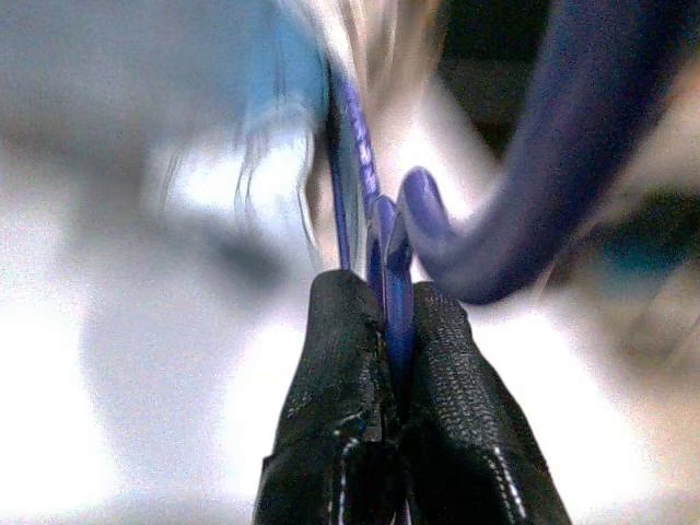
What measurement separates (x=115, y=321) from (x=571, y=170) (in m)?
0.269

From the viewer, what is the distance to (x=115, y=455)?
0.200 m

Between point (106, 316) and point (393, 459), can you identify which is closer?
point (393, 459)

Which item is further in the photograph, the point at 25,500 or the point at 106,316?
the point at 106,316

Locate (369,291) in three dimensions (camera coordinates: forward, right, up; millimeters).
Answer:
(79, 4, -6)

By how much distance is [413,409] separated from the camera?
0.063 meters

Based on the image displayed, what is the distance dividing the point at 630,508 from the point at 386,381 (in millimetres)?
206

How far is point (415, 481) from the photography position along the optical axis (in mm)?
61

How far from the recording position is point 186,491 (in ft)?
0.621

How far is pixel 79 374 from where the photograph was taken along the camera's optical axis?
0.231 meters

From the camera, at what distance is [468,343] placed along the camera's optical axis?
6.8 centimetres

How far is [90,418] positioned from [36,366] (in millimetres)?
50

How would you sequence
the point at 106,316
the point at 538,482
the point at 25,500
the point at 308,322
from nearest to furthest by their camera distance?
1. the point at 538,482
2. the point at 308,322
3. the point at 25,500
4. the point at 106,316

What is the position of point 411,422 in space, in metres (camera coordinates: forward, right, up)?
(0.063, 0.009, -0.023)

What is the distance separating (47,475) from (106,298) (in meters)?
0.109

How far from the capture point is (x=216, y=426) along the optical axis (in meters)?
0.213

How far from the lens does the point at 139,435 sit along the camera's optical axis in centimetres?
20.7
